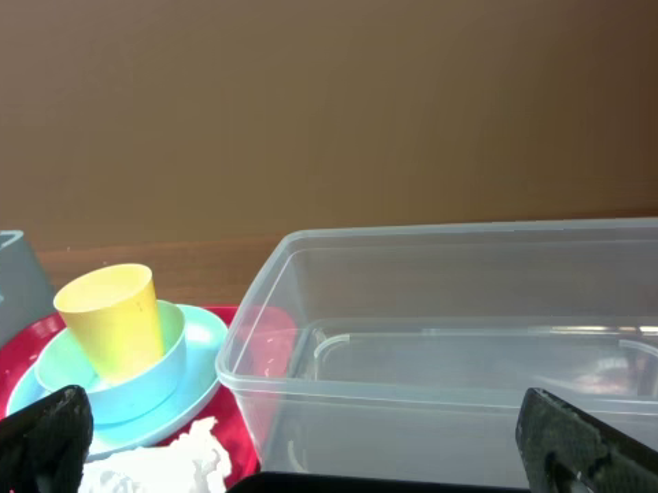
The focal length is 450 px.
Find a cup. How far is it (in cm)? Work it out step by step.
Pixel: (106, 301)
Endpoints: (77, 341), (155, 302)
Size in the image = √((155 − 77)² + (341 − 302)²) = 87 px
Real size ≈ 6.5 cm
Distance from the camera = focal length × real size ÷ size in the image = 450 × 6.5 ÷ 87 = 33.6 cm
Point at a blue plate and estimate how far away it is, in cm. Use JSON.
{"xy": [139, 432], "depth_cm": 32.2}
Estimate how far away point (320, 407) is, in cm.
23.2
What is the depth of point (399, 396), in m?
0.214
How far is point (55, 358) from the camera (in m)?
0.368
